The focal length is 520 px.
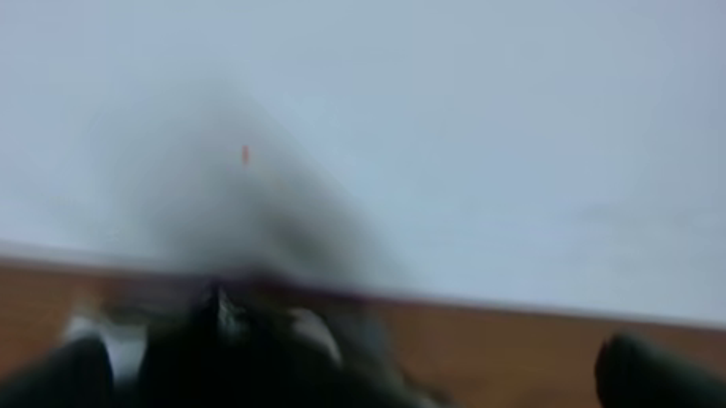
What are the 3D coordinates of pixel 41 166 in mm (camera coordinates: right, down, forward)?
(-251, -29, 394)

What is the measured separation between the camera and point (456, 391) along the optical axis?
459 millimetres

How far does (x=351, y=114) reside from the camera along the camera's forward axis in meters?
0.351

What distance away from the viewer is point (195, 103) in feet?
1.138

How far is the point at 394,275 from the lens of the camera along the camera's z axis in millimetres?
492

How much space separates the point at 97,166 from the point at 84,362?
1.148 ft

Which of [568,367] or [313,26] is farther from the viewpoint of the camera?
[568,367]

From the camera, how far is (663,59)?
1.022ft

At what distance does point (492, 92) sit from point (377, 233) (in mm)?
165

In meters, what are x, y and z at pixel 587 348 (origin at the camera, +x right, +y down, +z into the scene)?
(0.219, 0.140, 0.508)

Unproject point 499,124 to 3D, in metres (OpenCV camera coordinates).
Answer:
(0.094, -0.055, 0.353)

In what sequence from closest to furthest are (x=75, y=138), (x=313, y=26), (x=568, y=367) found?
(x=313, y=26)
(x=75, y=138)
(x=568, y=367)

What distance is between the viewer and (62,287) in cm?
45.4

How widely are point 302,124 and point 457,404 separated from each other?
276 millimetres

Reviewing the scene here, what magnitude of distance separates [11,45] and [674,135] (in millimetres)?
444

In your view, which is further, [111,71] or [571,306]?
[571,306]

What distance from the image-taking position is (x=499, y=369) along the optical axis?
0.480 m

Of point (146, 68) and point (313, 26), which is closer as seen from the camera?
point (313, 26)

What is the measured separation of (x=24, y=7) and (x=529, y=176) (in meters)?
0.354

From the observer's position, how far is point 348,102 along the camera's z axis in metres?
0.343

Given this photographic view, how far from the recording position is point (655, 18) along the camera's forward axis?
0.293 metres

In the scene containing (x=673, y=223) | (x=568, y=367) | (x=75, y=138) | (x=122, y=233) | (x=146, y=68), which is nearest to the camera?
(x=146, y=68)

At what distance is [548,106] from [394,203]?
13.9 centimetres
